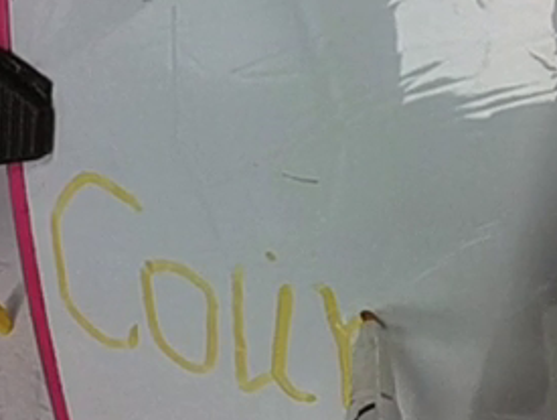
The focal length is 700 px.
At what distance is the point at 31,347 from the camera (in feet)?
1.263

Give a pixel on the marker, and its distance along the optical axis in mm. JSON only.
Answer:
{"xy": [369, 408], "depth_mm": 110}

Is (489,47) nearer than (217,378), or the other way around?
(489,47)

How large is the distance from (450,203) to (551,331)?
34 millimetres

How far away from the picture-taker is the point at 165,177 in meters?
0.157

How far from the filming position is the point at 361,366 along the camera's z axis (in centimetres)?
13.0

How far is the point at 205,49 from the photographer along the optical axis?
141 millimetres

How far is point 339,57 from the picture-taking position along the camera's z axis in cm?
12.9

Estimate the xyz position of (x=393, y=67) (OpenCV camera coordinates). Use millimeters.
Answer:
(21, -26, 125)

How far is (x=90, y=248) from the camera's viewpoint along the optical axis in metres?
0.177

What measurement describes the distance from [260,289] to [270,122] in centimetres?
3.9

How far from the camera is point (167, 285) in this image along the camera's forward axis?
0.556 ft

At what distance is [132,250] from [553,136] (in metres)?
0.103

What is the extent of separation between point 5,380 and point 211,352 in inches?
10.12

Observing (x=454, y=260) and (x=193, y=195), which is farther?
(x=193, y=195)

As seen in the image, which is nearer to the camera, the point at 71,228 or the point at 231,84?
the point at 231,84

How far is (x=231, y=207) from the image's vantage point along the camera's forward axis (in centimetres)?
15.3

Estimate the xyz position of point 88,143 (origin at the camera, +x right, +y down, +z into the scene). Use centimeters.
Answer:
(-4.6, -1.5, 16.4)
